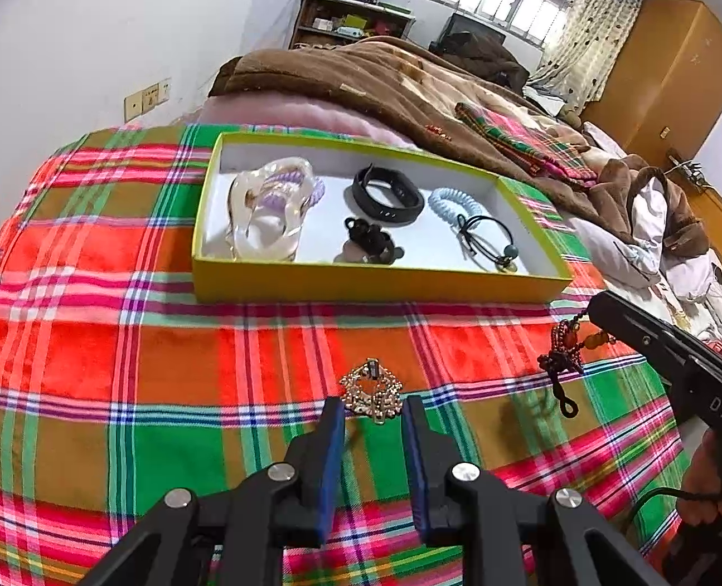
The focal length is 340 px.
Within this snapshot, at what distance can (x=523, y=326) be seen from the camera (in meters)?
0.236

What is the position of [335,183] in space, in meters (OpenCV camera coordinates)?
(-0.022, -0.094, 0.284)

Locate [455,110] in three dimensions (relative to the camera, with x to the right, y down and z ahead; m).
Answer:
(0.240, -0.480, 0.780)

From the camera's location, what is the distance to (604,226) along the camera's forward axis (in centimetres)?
57.1

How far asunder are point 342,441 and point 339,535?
0.196ft

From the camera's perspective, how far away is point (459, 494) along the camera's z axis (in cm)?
6.9

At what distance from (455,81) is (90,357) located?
1179 millimetres

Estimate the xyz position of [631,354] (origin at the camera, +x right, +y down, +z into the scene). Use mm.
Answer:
(274, 57, 264)

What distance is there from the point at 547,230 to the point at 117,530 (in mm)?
460

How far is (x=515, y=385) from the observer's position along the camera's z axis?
7.80 inches

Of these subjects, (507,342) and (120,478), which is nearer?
(120,478)

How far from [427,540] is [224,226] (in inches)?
8.40

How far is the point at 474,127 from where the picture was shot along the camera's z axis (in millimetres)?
708

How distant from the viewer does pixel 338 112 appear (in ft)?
1.470

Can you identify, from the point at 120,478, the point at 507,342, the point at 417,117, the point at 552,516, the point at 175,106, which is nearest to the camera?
the point at 552,516

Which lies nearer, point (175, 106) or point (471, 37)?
point (175, 106)

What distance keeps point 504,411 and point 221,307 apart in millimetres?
174

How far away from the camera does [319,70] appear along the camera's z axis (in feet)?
1.515

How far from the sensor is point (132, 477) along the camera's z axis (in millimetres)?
107

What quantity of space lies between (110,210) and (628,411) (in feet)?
1.443

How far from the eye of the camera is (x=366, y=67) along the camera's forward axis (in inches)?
23.09

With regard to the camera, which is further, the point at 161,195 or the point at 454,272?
the point at 161,195

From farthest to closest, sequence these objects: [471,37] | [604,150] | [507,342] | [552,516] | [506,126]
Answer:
[471,37]
[604,150]
[506,126]
[507,342]
[552,516]
